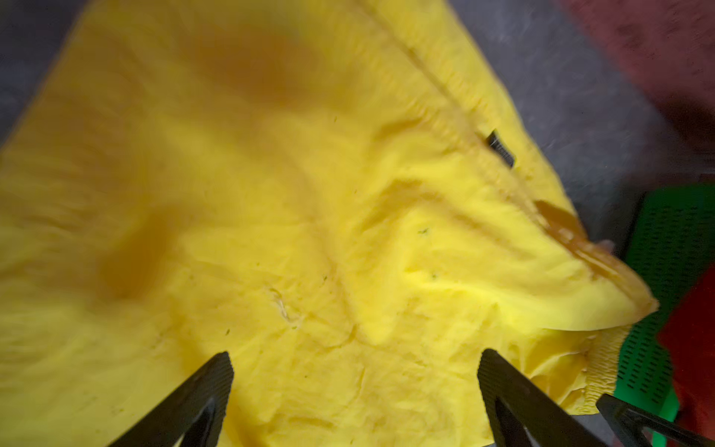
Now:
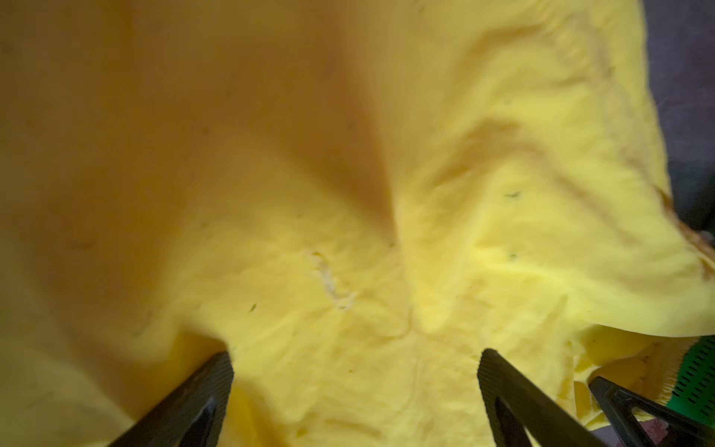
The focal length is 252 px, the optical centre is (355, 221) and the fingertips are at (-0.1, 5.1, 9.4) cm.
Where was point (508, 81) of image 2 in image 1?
[405, 154]
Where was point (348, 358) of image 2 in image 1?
[303, 366]
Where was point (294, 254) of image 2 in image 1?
[256, 291]
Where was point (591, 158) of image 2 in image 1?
[477, 199]
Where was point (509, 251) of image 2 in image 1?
[430, 273]
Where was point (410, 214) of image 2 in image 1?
[347, 253]
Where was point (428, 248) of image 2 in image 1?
[365, 276]
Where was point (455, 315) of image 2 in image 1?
[398, 328]
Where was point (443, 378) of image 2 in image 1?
[392, 382]
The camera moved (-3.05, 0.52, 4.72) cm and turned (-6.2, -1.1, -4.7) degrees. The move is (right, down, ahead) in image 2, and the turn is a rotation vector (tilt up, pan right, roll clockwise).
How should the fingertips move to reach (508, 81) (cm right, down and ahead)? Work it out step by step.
Same point in image 1: (405, 154)
Lens distortion: small
Corrected for the turn = (405, 154) rotated by (6.2, 1.1, 4.7) degrees = (419, 128)
Shift in x = 419 - 508 = -89 px
Pixels from centre = 419 - 355 = 64 px
Depth = (focal length * move right - pixels from centre * move ahead) / shift = (252 * (-3.05) - 64 * 4.72) / (-89) = (-768.6 - 302.08) / (-89) = -1070.68 / (-89) = 12.0 cm
Right of the camera ~ 7.3 cm
Down from the camera ~ -6.2 cm
Offset = (right, down, depth) - fingertips = (7.3, -6.2, 12.0) - (-0.1, 5.1, 9.4) = (7.4, -11.3, 2.6) cm
Between the fingers? no
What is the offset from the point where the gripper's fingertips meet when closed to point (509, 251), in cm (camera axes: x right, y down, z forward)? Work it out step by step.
Same point in image 1: (430, 273)
Lens distortion: small
Corrected for the turn = (430, 273) rotated by (6.2, 1.1, 4.7) degrees = (431, 251)
Shift in x = 431 - 509 = -78 px
Pixels from centre = 431 - 355 = 76 px
Depth = (focal length * move right - pixels from centre * move ahead) / shift = (252 * (-3.05) - 76 * 4.72) / (-78) = (-768.6 - 358.72) / (-78) = -1127.32 / (-78) = 14.5 cm
Right of the camera = (x - centre x) * depth / focal length = (509 - 355) * 14.5 / 252 = 8.9 cm
Down from the camera = (y - centre y) * depth / focal length = (251 - 221) * 14.5 / 252 = 1.7 cm
Offset = (right, down, depth) - fingertips = (8.9, 1.7, 14.5) - (-0.1, 5.1, 9.4) = (9.0, -3.4, 5.1) cm
Between the fingers? no
